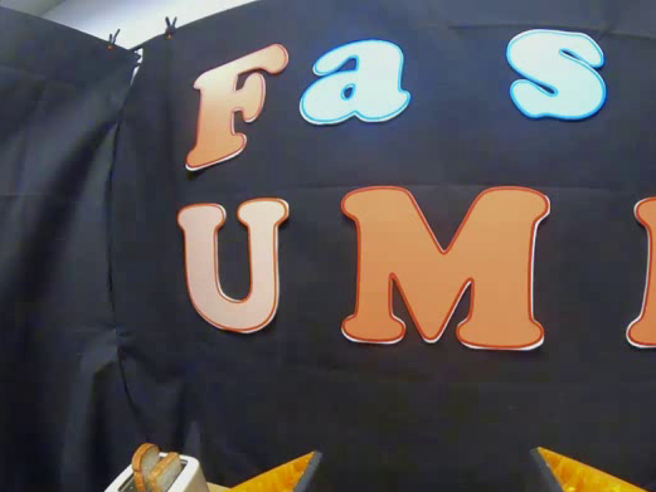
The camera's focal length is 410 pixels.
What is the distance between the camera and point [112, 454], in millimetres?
approximately 872 millimetres

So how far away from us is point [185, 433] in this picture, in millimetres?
approximately 957 millimetres

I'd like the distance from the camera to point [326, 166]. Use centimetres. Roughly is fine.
approximately 75 centimetres

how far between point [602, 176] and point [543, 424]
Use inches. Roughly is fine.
approximately 20 inches

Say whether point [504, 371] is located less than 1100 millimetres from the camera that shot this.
yes

